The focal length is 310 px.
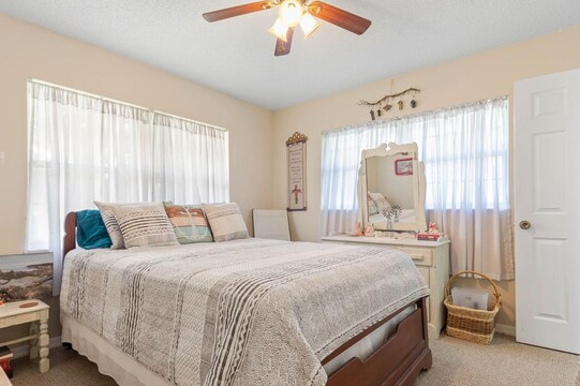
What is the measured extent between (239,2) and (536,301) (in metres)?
3.17

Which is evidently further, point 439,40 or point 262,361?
point 439,40

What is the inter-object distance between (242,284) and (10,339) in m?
2.23

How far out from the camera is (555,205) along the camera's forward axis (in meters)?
2.42

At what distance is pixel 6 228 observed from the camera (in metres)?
2.27

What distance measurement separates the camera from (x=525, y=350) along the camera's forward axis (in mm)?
2384

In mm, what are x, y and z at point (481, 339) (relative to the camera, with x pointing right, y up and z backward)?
(1565, -1197, -2512)

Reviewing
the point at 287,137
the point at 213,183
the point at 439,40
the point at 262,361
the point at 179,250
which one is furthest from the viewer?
the point at 287,137

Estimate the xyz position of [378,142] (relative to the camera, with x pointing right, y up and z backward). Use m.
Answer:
(1.00, 0.57, -3.57)

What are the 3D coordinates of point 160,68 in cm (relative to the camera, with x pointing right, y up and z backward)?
(-131, 126, -321)

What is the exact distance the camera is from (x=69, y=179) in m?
2.60

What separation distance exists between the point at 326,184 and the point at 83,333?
2869 millimetres

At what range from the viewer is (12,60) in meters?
2.37

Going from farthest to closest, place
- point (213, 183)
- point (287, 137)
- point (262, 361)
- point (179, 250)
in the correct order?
point (287, 137)
point (213, 183)
point (179, 250)
point (262, 361)

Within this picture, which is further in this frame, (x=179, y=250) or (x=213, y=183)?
(x=213, y=183)

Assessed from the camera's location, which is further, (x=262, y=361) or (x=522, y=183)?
(x=522, y=183)

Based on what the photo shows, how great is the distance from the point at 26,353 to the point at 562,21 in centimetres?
479

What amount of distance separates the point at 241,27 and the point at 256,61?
1.89 feet

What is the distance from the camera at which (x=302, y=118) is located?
14.1ft

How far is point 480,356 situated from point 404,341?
0.98 metres

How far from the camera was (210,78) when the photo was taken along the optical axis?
3455mm

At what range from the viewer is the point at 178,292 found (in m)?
1.38

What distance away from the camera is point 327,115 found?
4.04 m
